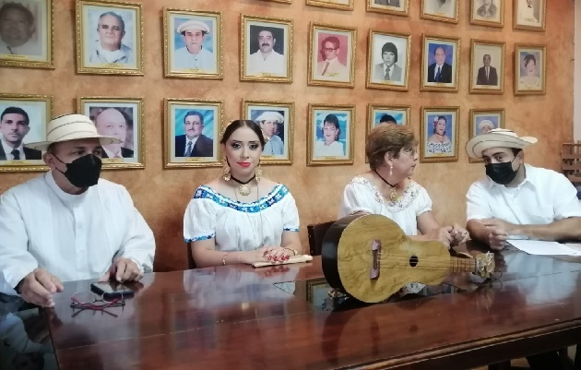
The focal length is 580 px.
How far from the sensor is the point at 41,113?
336 cm

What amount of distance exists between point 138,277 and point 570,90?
459 cm

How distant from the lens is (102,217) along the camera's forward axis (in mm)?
2799

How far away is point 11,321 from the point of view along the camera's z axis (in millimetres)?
1887

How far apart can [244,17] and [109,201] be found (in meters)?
1.72

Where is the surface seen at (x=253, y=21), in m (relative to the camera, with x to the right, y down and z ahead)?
(-0.26, -1.12, 3.96)

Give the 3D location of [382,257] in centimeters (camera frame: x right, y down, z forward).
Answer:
(33, 26, 205)

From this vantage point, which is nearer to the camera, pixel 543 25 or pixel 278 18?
pixel 278 18

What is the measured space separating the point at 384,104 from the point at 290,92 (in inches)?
32.9

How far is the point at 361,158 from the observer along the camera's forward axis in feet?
14.7

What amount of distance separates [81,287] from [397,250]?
4.03 ft

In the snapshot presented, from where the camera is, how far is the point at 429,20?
472 centimetres

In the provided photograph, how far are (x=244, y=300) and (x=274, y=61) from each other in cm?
241

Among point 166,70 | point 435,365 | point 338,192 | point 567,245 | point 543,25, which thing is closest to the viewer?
point 435,365

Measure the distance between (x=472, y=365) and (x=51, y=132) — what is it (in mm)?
2104

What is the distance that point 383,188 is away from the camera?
343 centimetres

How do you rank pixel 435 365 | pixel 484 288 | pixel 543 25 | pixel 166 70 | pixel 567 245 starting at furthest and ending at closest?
pixel 543 25 > pixel 166 70 > pixel 567 245 > pixel 484 288 > pixel 435 365

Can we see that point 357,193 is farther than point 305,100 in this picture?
No

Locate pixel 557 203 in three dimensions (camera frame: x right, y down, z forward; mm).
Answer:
(1639, 113, 3537)

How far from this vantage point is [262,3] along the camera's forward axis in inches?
158

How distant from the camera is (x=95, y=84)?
3.52 m

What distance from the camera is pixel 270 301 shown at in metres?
2.00

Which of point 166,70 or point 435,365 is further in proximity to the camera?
point 166,70
